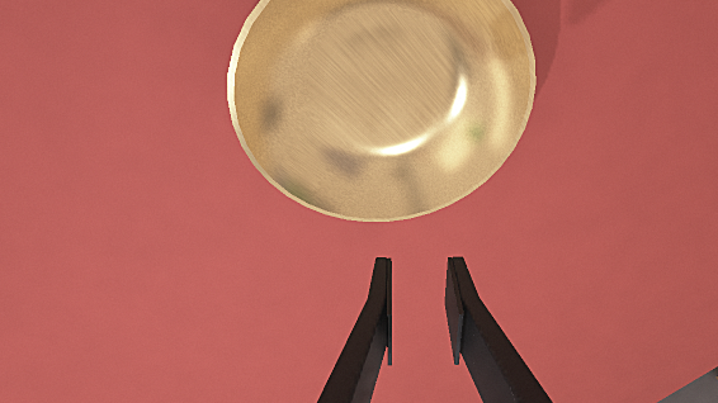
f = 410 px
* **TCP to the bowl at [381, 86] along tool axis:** 122 mm
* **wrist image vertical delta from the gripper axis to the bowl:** 46 mm up
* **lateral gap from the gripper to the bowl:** 16 mm left
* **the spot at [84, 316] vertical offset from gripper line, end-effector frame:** 160 mm down
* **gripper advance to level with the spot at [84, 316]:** 146 mm
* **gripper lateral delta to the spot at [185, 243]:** 170 mm left
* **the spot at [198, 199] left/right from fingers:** 147 mm left
